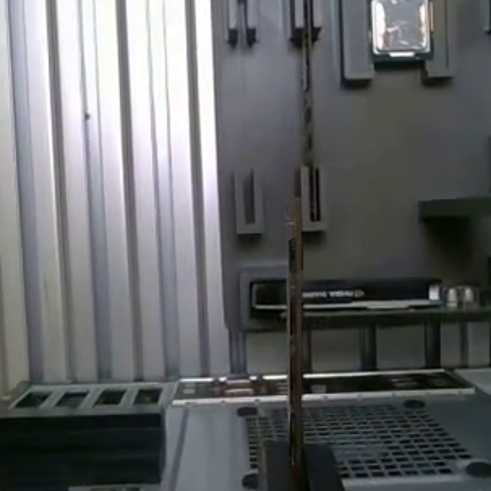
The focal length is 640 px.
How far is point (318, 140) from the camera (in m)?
0.367
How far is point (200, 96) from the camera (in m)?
0.370
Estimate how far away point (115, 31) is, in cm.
36.7
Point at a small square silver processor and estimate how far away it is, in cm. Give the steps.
Position in the image: (402, 18)
Edge pixels: (371, 27), (431, 27)
Apparent span = 431 - 371 = 60 px
Real span ~ 3.4 cm
Depth = focal length * real span / apparent span = 640 * 3.4 / 60 = 36.3 cm
